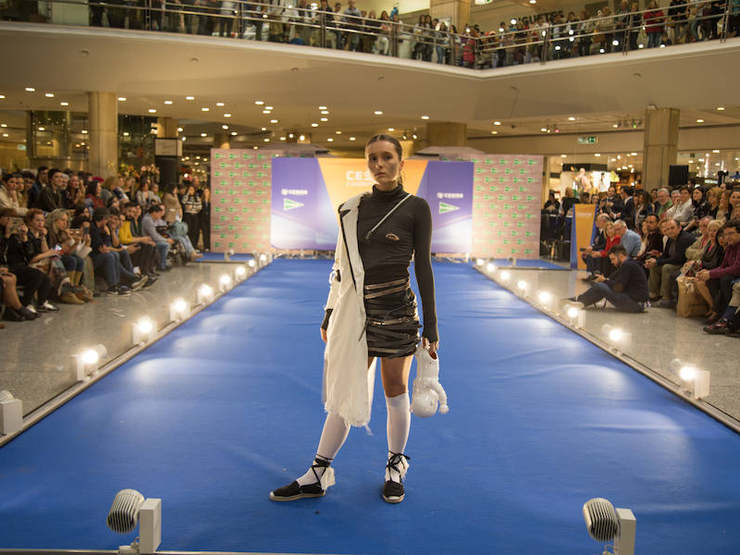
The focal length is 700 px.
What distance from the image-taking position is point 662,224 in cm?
915

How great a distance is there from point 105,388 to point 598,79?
1509 cm

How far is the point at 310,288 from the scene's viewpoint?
9.96 m

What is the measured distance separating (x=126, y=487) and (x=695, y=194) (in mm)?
9655

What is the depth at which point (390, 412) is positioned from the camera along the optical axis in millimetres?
2971

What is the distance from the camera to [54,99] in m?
19.4

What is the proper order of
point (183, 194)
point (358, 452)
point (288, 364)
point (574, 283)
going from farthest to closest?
point (183, 194) → point (574, 283) → point (288, 364) → point (358, 452)

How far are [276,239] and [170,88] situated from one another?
5.38 metres

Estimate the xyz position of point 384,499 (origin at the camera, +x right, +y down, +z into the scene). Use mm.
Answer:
(61, 952, 3011)

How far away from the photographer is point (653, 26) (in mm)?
15312

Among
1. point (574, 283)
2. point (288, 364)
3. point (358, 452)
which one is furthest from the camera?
point (574, 283)

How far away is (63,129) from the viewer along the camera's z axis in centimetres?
2312

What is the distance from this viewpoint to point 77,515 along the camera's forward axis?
278cm

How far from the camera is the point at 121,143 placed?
24245 millimetres

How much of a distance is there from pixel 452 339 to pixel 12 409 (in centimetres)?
400

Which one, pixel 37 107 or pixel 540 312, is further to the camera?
pixel 37 107

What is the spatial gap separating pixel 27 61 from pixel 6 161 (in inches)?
791

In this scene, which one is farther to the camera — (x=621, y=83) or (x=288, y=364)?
(x=621, y=83)

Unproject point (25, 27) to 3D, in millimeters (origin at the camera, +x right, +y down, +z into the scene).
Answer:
(-6833, -4962, 13767)

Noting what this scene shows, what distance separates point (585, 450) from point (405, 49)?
1453 cm

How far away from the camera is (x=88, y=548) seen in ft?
8.24

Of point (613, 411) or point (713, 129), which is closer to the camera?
point (613, 411)

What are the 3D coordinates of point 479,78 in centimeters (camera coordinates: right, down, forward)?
(279, -508, 1789)
